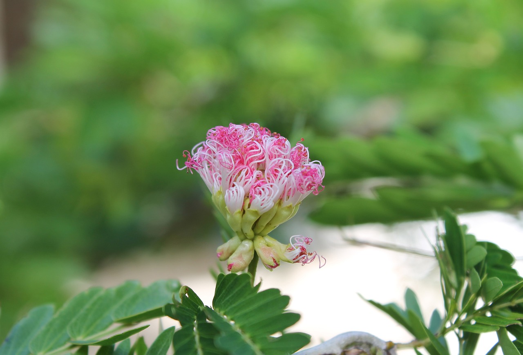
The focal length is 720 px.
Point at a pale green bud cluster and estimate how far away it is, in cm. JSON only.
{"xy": [253, 234], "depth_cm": 15.8}
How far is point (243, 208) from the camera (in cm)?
15.7
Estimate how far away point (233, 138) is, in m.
0.16
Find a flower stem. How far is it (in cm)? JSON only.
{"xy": [253, 268], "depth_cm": 15.7}
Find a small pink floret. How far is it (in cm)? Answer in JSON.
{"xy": [302, 251], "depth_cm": 15.6}
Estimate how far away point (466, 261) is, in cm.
16.3
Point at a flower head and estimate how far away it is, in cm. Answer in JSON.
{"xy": [255, 188], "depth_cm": 15.7}
